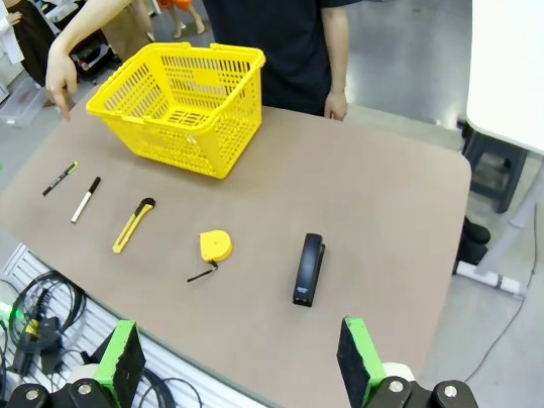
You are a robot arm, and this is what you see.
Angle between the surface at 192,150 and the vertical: 9°
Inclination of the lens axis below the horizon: 54°
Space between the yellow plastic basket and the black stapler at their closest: 22.5 centimetres
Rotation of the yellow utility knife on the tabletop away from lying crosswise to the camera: 62°
